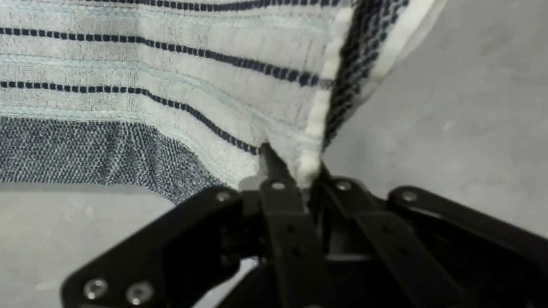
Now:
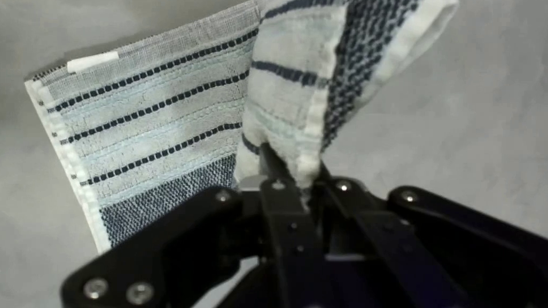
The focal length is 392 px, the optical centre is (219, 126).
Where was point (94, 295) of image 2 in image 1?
on the gripper
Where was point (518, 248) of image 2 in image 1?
on the gripper
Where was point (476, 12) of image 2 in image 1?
out of view
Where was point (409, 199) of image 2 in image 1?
on the gripper
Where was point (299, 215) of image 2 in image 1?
on the gripper
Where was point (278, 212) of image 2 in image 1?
on the gripper
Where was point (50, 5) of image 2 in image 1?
out of view
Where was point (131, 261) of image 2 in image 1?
on the gripper
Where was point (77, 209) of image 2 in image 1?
out of view
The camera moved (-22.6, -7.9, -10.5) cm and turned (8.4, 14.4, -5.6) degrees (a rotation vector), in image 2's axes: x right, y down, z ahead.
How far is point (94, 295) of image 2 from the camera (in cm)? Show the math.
Match in image 1: it moves with the camera, so can't triangulate
Depth by eye ≈ 8.2 cm
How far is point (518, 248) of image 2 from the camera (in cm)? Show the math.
Match in image 1: it moves with the camera, so can't triangulate
Depth by eye ≈ 9.7 cm
